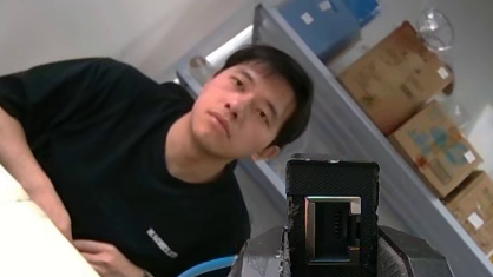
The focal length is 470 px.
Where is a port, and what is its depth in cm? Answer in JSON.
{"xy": [332, 217], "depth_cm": 10.3}
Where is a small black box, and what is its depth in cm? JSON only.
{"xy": [332, 193], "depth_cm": 10.4}
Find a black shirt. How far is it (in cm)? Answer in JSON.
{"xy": [96, 119], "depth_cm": 84.6}
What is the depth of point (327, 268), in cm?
10.0
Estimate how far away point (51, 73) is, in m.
0.823
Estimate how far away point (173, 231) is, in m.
0.878
